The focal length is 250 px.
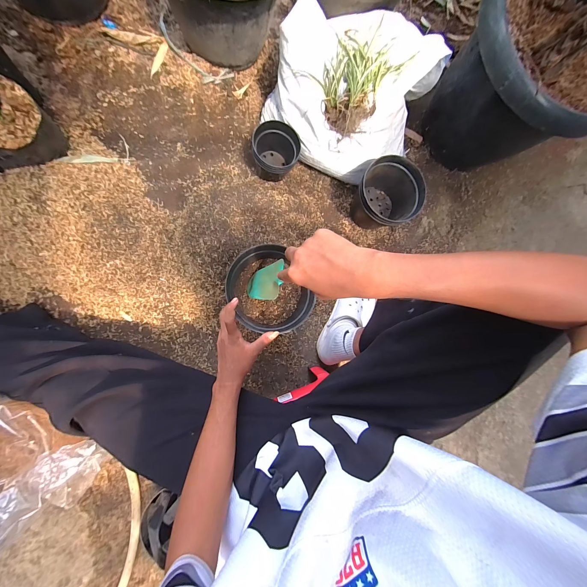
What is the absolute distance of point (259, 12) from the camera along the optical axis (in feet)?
1.897

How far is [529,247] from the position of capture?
2.813ft

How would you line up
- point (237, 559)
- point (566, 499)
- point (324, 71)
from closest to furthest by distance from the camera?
point (566, 499), point (237, 559), point (324, 71)

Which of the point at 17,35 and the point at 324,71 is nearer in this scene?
the point at 324,71

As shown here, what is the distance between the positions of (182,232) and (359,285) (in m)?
0.565

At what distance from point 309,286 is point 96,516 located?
82.2 cm

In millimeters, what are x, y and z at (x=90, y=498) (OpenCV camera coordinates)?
(-507, 511, 616)

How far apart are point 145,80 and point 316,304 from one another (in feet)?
2.595

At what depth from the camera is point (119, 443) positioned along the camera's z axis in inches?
17.02

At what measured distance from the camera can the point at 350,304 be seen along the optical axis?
0.696 metres

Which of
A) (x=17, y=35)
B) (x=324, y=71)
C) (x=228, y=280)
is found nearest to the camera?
(x=228, y=280)

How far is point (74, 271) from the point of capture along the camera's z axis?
59.7cm

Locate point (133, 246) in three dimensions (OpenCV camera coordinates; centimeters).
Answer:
(-40.1, -11.8, 61.9)

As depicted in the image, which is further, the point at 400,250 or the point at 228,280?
the point at 400,250

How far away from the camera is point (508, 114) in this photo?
1.869ft

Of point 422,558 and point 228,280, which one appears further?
point 228,280

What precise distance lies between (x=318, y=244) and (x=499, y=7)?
2.289ft

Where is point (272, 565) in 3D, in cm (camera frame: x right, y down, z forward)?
(-2.2, 28.8, 26.1)

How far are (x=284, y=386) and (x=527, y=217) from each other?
1.012m

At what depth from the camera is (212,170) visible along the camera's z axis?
0.707 metres

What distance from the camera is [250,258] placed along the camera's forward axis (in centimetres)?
53.0

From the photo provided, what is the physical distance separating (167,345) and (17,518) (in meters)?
0.372

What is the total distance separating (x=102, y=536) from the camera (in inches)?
24.23
